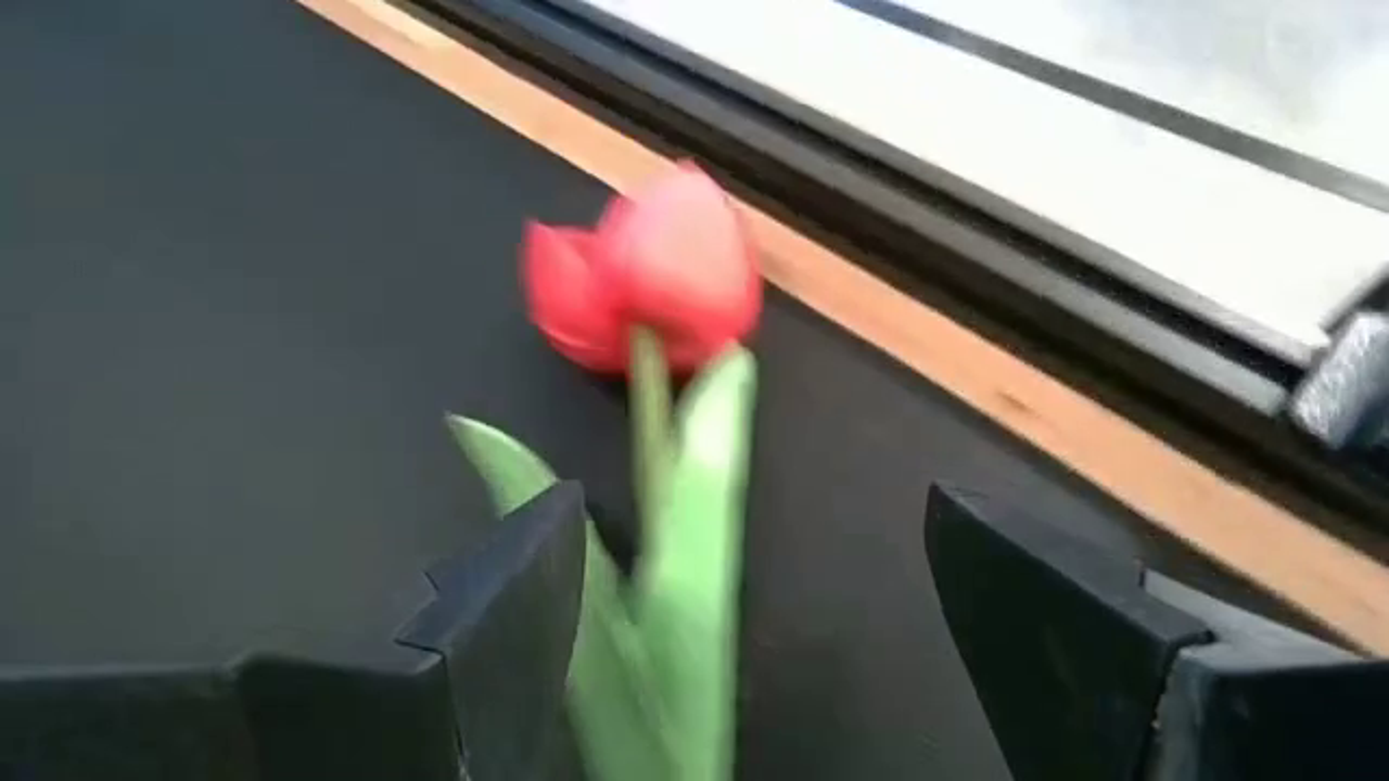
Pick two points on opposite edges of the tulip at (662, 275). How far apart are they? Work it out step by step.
Actual size ≈ 4.9 cm
Edge pixels: (537, 326), (748, 241)
Size in the image = √((748 − 537)² + (326 − 241)²) = 227 px
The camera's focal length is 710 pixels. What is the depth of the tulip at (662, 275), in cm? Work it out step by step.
Distance = focal length × actual size ÷ size in the image = 710 × 4.9 ÷ 227 = 15.3 cm
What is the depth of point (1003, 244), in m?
0.168
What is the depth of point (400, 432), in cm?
16.5
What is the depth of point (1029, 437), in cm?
15.2
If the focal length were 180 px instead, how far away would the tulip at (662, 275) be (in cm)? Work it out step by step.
Distance = focal length × actual size ÷ size in the image = 180 × 4.9 ÷ 227 = 3.9 cm
